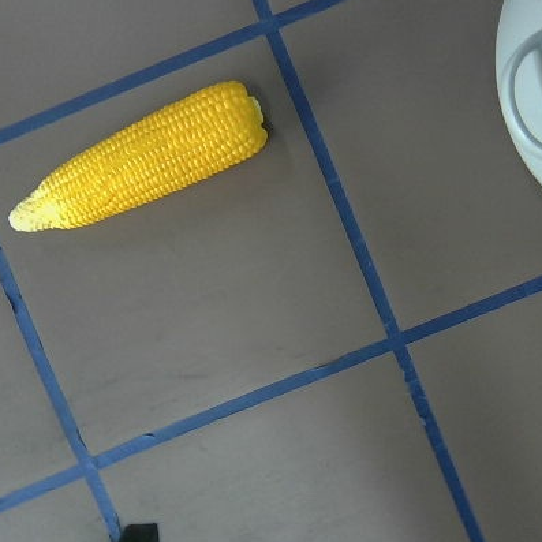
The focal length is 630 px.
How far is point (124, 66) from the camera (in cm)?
44.1
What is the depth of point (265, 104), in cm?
44.0
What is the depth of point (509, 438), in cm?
44.8
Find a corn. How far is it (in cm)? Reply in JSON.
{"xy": [208, 131], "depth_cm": 39.7}
